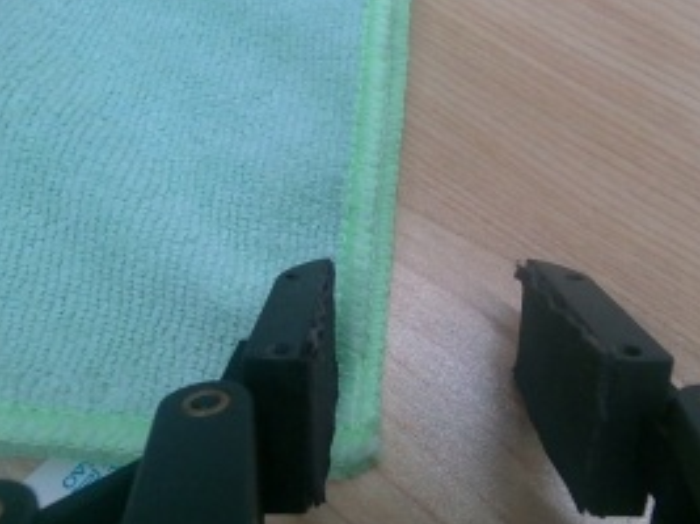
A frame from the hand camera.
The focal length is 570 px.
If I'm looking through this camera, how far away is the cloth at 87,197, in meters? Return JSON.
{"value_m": 0.117}

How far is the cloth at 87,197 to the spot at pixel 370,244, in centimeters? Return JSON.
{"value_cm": 5.8}

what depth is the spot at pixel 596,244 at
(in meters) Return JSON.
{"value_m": 0.117}

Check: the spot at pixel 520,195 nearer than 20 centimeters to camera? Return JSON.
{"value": true}

